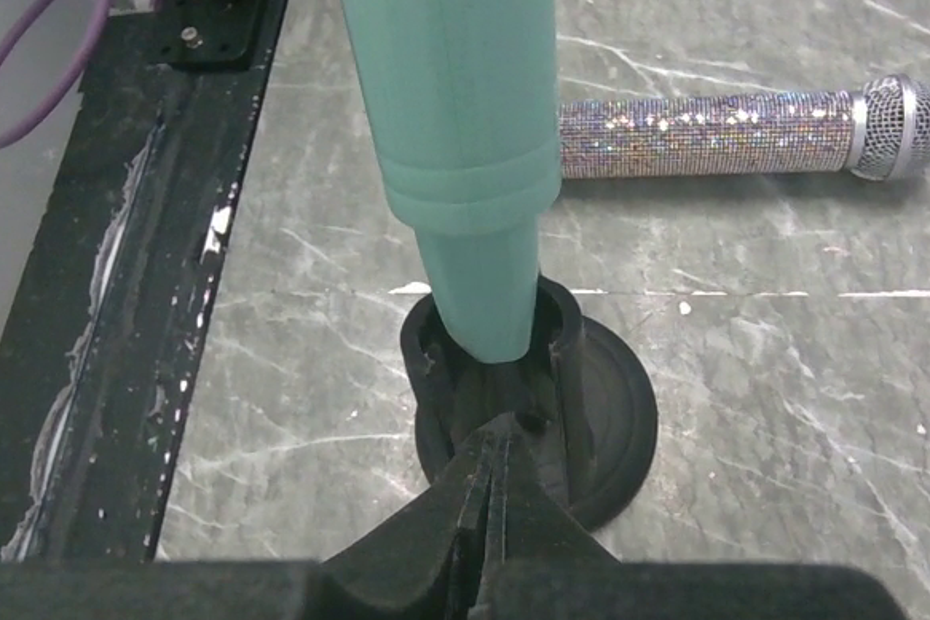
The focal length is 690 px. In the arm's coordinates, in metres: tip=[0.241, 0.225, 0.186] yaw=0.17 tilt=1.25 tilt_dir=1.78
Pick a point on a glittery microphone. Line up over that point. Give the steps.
Glittery microphone: pixel (742, 131)
Where the gripper would land: (551, 549)
Offset right in the picture ≈ 0.098 m
Offset up in the picture ≈ 0.194 m
Picture right, in the arm's axes = (cos(yaw), sin(yaw)) = (cos(0.17), sin(0.17)) = (0.986, 0.169)
Picture up, in the arm's axes = (-sin(yaw), cos(yaw)) = (-0.169, 0.986)
Move = offset right · picture right + offset up · picture up = 0.098 · (0.986, 0.169) + 0.194 · (-0.169, 0.986) = (0.064, 0.208) m
Goal = tip + move = (0.241, 0.225) + (0.064, 0.208) = (0.305, 0.433) m
Length of the move = √(0.064² + 0.208²) = 0.218 m
Lined up before the move (within 0.02 m)? 0.218 ≥ 0.02, so no
